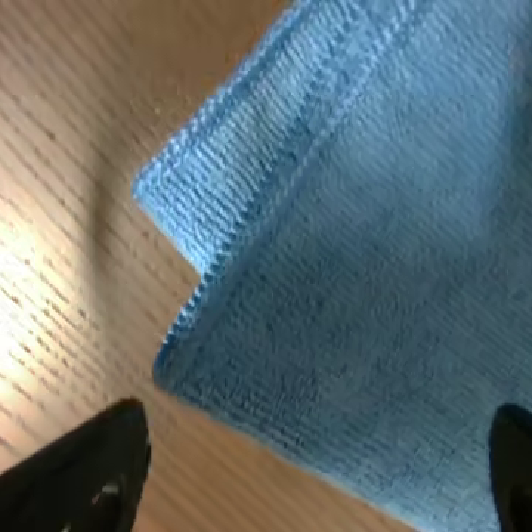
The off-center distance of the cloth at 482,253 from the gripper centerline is 4.6 cm right.
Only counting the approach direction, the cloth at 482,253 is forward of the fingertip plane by 5.1 cm.
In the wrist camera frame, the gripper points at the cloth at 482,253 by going up.
